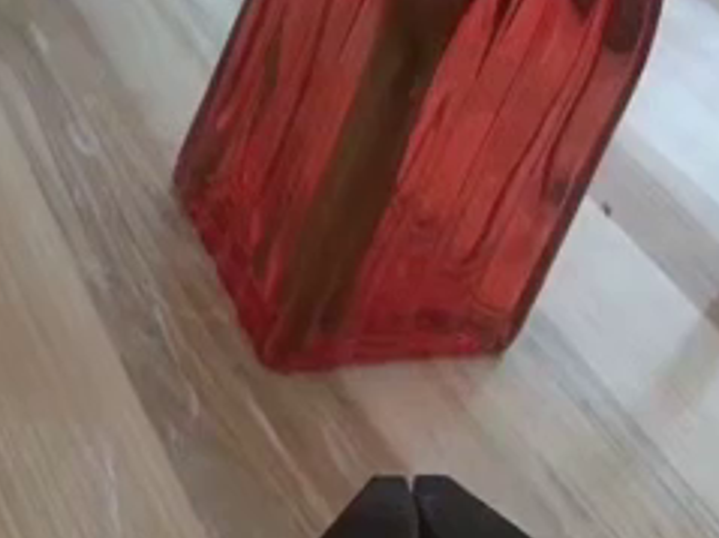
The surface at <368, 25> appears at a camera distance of 5.6 inches.
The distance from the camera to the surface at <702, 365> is 7.9 inches.
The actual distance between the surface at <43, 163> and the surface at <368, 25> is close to 2.7 inches.
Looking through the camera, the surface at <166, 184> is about 7.2 inches away.
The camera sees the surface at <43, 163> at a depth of 6.8 inches.
